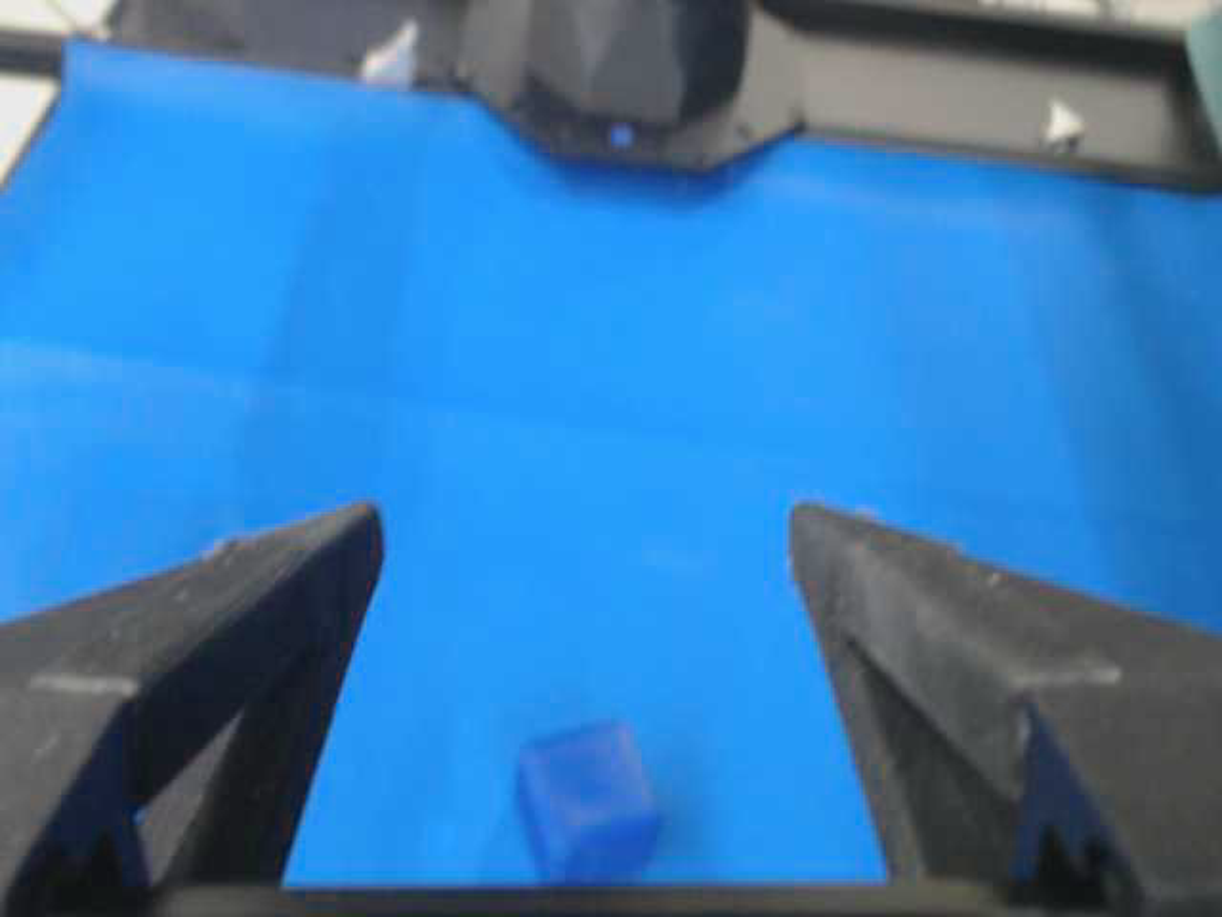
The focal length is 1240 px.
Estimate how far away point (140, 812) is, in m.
0.088
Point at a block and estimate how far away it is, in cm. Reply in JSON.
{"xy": [587, 803], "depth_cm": 40.3}
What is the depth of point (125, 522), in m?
0.497
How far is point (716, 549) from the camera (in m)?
0.533
